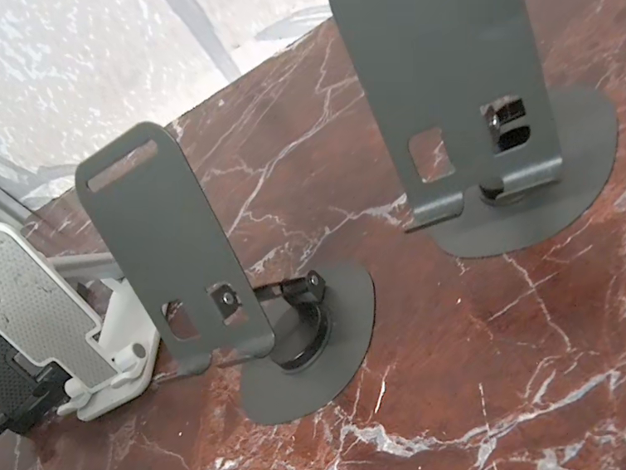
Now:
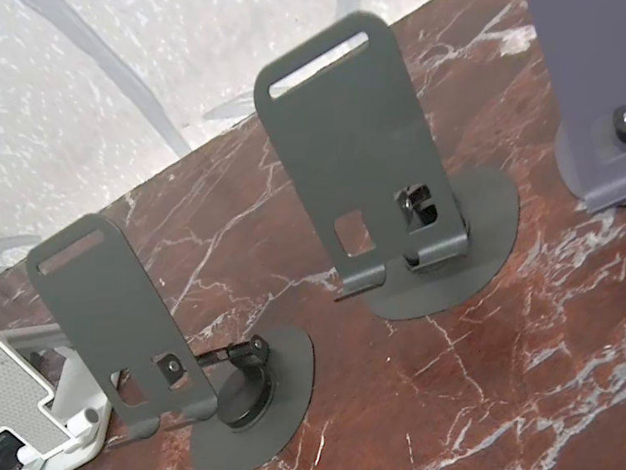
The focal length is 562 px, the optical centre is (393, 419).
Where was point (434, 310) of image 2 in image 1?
[513, 247]
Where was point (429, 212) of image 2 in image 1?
[516, 134]
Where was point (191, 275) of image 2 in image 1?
[242, 206]
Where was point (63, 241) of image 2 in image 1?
[115, 153]
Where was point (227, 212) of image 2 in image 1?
[280, 139]
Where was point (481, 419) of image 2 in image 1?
[567, 371]
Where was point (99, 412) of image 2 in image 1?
[146, 347]
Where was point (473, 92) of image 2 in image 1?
[563, 1]
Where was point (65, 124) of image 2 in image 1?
[111, 44]
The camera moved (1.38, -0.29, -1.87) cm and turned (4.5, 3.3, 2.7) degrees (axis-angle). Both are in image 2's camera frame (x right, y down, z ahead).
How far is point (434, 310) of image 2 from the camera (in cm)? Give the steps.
In image 1: (513, 247)
Lens distortion: small, but non-square pixels can throw off triangulation
Depth ≈ 25.0 cm
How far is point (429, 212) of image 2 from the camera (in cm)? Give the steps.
In image 1: (516, 134)
Lens distortion: small, but non-square pixels can throw off triangulation
Depth ≈ 22.3 cm
